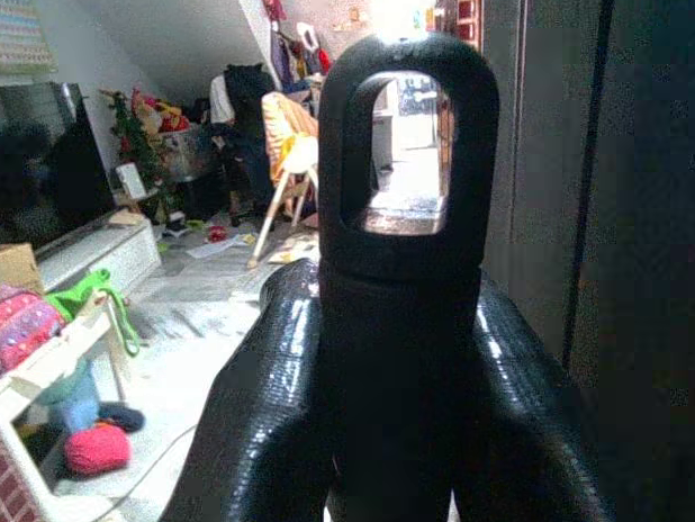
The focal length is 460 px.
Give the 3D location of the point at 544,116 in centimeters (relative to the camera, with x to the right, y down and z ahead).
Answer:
(19.4, -14.2, 44.8)

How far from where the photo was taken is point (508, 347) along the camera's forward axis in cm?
6.5

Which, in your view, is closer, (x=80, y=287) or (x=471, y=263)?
(x=471, y=263)

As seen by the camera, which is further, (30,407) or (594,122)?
(30,407)

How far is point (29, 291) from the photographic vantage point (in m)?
1.11

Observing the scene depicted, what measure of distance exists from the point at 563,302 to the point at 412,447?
502mm

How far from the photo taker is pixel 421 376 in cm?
6.3

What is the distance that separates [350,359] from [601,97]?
45.2cm

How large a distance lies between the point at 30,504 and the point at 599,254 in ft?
3.82

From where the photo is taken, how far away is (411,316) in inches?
2.38

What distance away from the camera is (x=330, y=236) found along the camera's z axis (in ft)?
0.21

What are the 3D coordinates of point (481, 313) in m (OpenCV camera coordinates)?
(0.021, 0.008, 0.070)

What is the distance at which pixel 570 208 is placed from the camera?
0.47m

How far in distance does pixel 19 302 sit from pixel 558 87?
118.2 cm

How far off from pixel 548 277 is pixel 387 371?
0.50 m

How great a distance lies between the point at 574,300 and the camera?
0.50 m

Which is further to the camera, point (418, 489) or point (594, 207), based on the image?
point (594, 207)

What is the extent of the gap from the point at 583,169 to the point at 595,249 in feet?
0.28

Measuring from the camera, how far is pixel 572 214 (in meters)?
0.47

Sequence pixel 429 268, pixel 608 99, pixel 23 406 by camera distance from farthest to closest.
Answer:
pixel 23 406 → pixel 608 99 → pixel 429 268

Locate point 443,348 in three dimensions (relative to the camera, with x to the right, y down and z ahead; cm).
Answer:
(1.3, 1.2, 6.2)

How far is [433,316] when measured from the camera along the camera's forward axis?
2.39 inches

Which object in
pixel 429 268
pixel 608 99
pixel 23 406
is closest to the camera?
pixel 429 268
